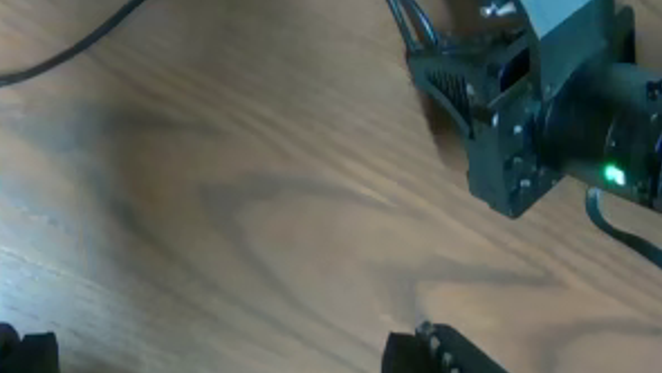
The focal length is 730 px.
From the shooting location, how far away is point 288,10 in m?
0.41

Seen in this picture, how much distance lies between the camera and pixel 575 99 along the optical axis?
0.34m

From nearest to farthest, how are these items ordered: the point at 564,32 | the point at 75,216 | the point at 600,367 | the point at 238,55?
the point at 564,32, the point at 75,216, the point at 238,55, the point at 600,367

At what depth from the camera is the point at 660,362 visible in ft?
1.58

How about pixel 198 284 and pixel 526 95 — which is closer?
pixel 526 95

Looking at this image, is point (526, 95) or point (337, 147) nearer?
point (526, 95)

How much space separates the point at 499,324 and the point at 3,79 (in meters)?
0.30

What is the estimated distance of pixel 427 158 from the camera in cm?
43.2

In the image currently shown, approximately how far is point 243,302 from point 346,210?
0.250ft

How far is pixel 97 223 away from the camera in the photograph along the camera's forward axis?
0.36 m

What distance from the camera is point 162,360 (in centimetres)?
36.5

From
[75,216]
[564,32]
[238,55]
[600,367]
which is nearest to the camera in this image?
[564,32]

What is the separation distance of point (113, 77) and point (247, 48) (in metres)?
0.08

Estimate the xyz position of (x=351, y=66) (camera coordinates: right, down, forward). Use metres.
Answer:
(0.010, -0.069, 0.419)

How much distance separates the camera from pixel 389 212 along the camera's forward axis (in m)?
0.42

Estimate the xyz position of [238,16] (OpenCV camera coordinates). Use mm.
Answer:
(-51, -94, 394)

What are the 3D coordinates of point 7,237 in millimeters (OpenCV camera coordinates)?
(-157, 25, 340)

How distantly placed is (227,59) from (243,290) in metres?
0.12

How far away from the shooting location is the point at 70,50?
35.6cm

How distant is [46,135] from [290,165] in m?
0.13

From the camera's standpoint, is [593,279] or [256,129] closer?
[256,129]

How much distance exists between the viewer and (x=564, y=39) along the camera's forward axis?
329 mm

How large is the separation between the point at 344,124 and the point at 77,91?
14.8 cm
